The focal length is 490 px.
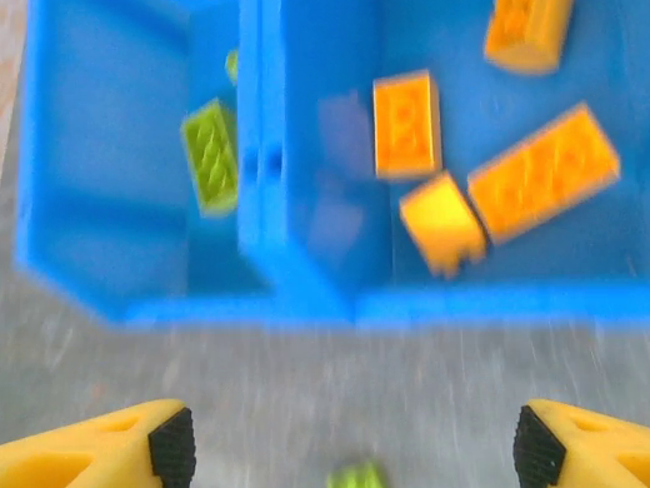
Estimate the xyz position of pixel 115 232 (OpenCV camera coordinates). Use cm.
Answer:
(-12.4, -0.7, 29.8)

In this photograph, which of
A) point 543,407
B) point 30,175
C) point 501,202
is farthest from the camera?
point 30,175

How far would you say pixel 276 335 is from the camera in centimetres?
31.3

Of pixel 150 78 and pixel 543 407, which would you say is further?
pixel 150 78

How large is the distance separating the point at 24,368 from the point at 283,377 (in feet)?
0.847

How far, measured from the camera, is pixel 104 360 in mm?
383

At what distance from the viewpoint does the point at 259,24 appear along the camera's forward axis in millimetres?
198

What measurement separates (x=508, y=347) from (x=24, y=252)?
0.251 meters

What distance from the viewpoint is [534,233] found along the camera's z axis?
243 mm

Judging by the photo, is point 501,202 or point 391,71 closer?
point 501,202

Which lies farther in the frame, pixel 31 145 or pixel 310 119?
pixel 31 145

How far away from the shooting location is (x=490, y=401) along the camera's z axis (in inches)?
9.84

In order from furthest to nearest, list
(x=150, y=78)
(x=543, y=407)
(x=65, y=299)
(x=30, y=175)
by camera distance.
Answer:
1. (x=65, y=299)
2. (x=150, y=78)
3. (x=30, y=175)
4. (x=543, y=407)

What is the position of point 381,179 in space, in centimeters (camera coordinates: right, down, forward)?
(3.2, -3.6, 27.0)

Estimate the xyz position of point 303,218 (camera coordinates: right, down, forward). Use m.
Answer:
(-0.008, -0.010, 0.193)

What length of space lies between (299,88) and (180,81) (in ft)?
0.620

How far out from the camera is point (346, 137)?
9.29 inches

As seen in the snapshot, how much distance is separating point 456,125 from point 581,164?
0.074m

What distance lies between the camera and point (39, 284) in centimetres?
42.7

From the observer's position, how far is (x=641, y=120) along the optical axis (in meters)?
0.207

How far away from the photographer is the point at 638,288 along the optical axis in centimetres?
17.4

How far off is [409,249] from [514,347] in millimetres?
75

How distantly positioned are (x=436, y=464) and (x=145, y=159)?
0.255 m
